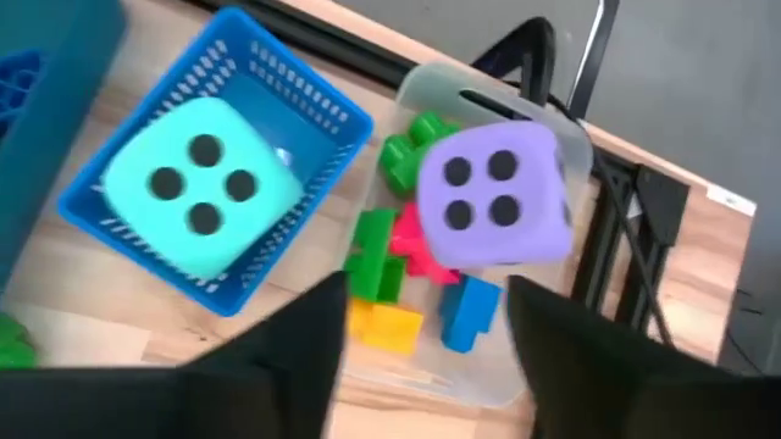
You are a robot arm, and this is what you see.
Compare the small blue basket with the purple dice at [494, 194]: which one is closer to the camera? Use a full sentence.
Of the two, the small blue basket and the purple dice at [494, 194], the one nearest the camera is the purple dice.
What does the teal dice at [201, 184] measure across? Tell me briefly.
In reality, the teal dice at [201, 184] is 79 mm wide.
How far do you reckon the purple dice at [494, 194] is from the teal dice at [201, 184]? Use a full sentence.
Taking depth into account, the purple dice at [494, 194] and the teal dice at [201, 184] are 157 mm apart.
